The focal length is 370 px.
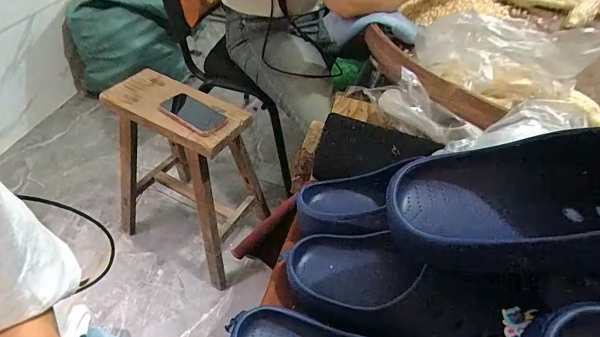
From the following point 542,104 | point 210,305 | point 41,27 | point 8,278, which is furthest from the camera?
point 41,27

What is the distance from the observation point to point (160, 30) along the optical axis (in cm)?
168.7

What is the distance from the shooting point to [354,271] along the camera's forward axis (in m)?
0.413

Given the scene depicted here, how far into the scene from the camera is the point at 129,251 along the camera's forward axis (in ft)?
3.917

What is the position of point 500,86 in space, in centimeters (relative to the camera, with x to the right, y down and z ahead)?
(31.6, -13.0, 60.5)

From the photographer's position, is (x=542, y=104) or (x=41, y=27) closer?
(x=542, y=104)

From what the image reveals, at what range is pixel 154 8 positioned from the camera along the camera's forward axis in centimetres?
166.5

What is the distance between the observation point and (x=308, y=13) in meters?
1.060

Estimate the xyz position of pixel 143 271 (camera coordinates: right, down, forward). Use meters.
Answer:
(-0.487, 0.322, 1.133)

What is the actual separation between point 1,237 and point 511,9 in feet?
3.800

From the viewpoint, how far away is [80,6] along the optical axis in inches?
66.06

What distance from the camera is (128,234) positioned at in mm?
1208

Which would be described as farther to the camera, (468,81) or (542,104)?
(468,81)

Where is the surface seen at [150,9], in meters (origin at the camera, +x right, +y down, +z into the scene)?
(-0.693, -0.737, 1.691)

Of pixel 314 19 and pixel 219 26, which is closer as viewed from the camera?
pixel 314 19

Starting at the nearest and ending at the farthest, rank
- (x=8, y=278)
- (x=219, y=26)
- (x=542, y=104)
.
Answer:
(x=8, y=278) < (x=542, y=104) < (x=219, y=26)

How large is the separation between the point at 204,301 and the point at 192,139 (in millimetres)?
523

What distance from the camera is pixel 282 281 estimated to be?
1.400 ft

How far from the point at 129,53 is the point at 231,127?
1.131 m

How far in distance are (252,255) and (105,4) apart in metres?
1.692

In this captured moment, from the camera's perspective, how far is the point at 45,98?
165.9 cm

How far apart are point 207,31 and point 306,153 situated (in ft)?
7.187

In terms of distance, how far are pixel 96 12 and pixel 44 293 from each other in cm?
176.6
